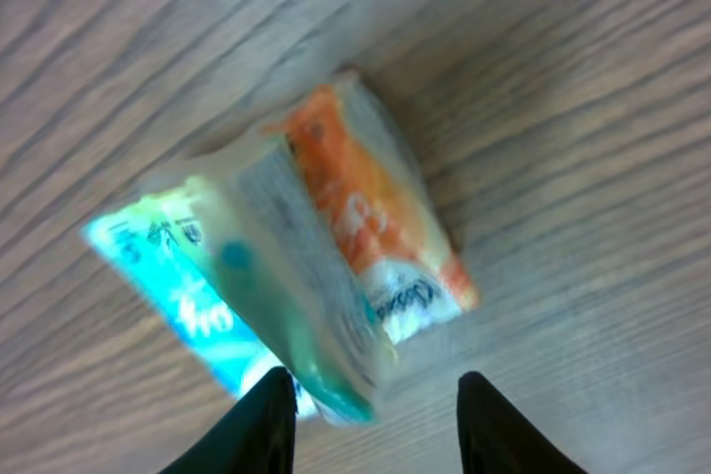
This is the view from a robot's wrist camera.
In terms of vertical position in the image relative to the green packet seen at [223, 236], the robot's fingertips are further down.
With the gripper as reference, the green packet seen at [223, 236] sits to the left.
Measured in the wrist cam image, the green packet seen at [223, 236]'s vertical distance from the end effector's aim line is 3.1 centimeters up.
